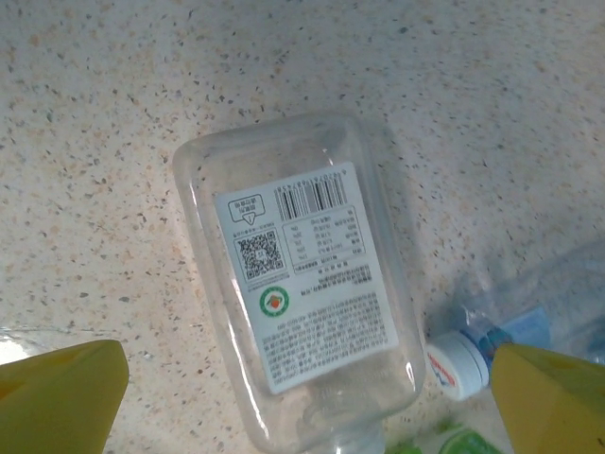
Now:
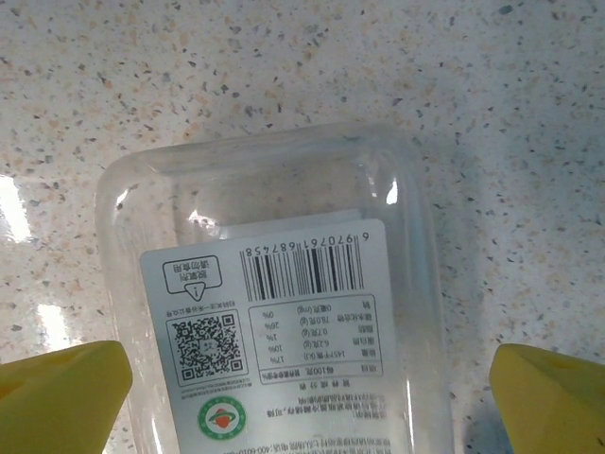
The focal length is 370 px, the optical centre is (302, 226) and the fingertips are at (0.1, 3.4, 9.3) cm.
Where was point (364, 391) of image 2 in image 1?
[356, 266]
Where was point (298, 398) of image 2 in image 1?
[318, 279]
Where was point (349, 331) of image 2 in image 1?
[342, 230]
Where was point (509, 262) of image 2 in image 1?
[433, 198]
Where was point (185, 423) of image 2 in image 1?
[252, 308]
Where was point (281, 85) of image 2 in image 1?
[261, 92]
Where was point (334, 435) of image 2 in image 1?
[343, 299]
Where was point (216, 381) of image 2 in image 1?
[268, 277]
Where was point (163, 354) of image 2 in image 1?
[234, 262]
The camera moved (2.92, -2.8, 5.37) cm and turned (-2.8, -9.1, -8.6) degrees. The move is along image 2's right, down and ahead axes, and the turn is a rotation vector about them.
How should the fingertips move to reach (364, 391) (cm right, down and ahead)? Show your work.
In image 1: (356, 266)
Lens distortion: small
Without the rotation = (356, 266) rotated by (2.8, 9.1, 8.6) degrees = (412, 261)
Parallax in y = 261 - 391 = -130 px
Pixels from centre = 261 - 226 = 35 px
Depth = (focal length * move down - pixels from centre * move ahead) / parallax = (370 * (-2.8) - 35 * 5.37) / (-130) = (-1036 - 187.95) / (-130) = -1223.95 / (-130) = 9.4 cm
Right of the camera = (x - centre x) * depth / focal length = (364 - 302) * 9.4 / 370 = 1.6 cm
Down from the camera = (y - centre y) * depth / focal length = (391 - 226) * 9.4 / 370 = 4.2 cm
Offset = (right, down, depth) - fingertips = (1.6, 4.2, 9.4) - (0.1, 3.4, 9.3) = (1.5, 0.8, 0.1) cm
Between the fingers? yes
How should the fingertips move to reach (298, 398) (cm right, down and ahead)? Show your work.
In image 1: (318, 279)
Lens distortion: small
Without the rotation = (318, 279) rotated by (2.8, 9.1, 8.6) degrees = (370, 268)
Parallax in y = 268 - 398 = -130 px
Pixels from centre = 268 - 226 = 42 px
Depth = (focal length * move down - pixels from centre * move ahead) / parallax = (370 * (-2.8) - 42 * 5.37) / (-130) = (-1036 - 225.54) / (-130) = -1261.54 / (-130) = 9.7 cm
Right of the camera = (x - centre x) * depth / focal length = (298 - 302) * 9.7 / 370 = -0.1 cm
Down from the camera = (y - centre y) * depth / focal length = (398 - 226) * 9.7 / 370 = 4.5 cm
Offset = (right, down, depth) - fingertips = (-0.1, 4.5, 9.7) - (0.1, 3.4, 9.3) = (-0.2, 1.1, 0.4) cm
Between the fingers? maybe
